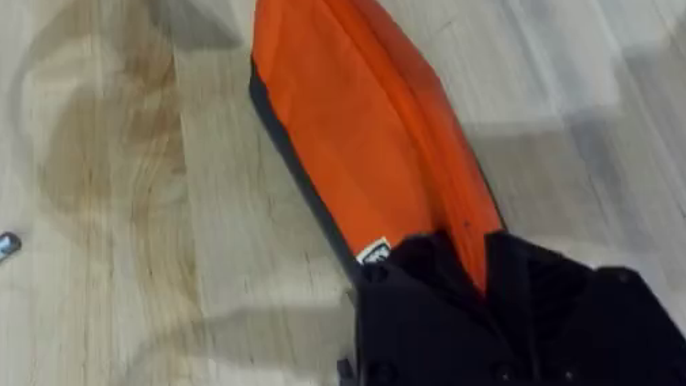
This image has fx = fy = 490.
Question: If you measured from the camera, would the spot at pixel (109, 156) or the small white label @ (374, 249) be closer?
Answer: The small white label @ (374, 249)

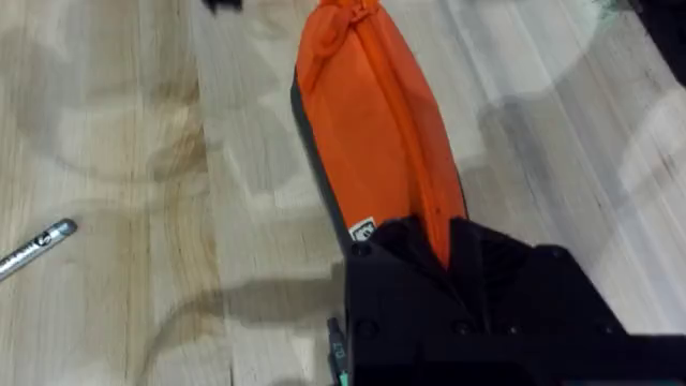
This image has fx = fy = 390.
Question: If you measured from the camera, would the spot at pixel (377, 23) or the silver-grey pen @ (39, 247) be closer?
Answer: The spot at pixel (377, 23)

